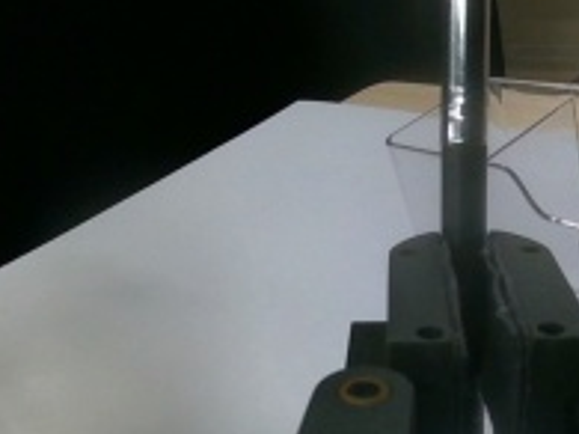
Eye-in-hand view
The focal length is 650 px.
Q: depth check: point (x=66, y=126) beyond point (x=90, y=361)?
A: yes
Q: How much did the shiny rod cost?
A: The photo can't tell.
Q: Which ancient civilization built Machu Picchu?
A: The Inca.
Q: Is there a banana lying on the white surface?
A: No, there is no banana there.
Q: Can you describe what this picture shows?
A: A dark gripper holds an upright shiny metal rod above a white surface, with some bent thin wire behind it and a black area at the upper left.
